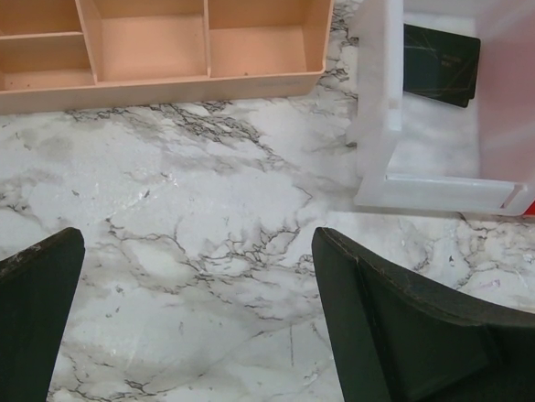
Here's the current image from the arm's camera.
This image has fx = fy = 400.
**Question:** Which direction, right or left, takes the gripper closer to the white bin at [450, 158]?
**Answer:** right

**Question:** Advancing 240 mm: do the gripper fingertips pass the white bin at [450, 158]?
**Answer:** yes

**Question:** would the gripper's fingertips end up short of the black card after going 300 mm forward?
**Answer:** no

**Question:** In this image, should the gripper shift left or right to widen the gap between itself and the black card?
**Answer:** left

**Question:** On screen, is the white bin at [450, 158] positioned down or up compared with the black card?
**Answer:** down

